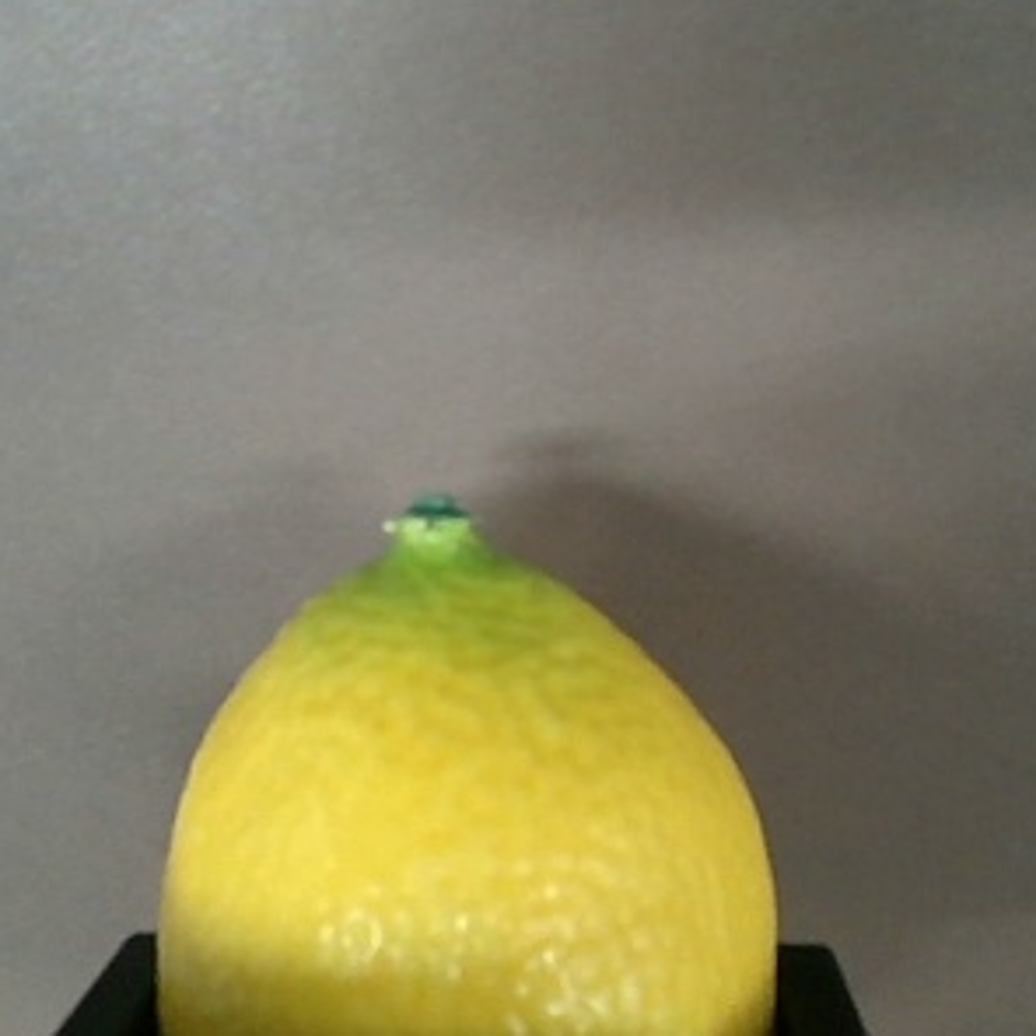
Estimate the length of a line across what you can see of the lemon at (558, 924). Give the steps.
Physical size ≈ 6.0 cm
Endpoints: (162, 924), (775, 924)
Size in the image = 775 - 162 = 613 px
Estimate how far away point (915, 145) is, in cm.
15.6
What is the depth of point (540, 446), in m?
0.17
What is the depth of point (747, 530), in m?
0.17
